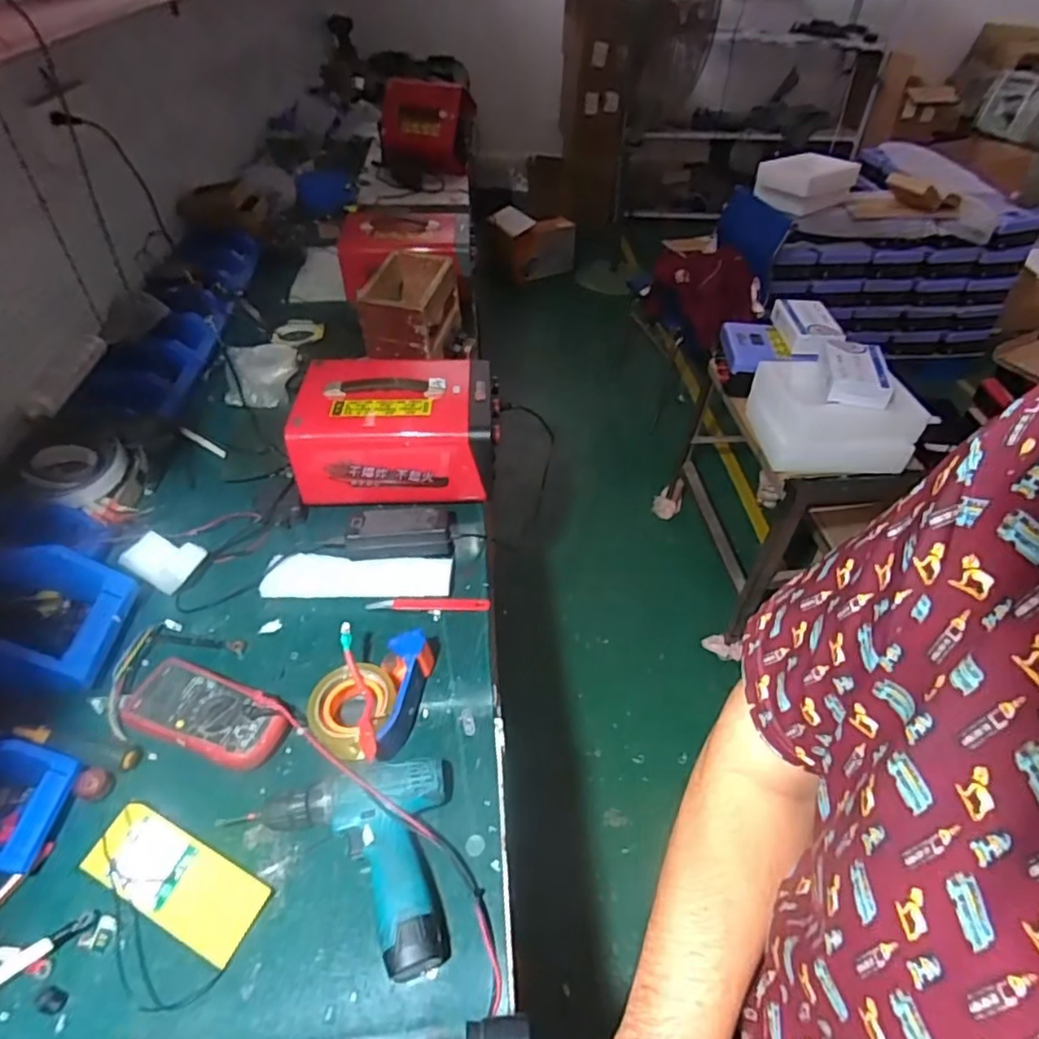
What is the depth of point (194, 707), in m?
0.714
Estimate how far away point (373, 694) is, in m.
0.718
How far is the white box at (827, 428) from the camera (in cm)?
142.9
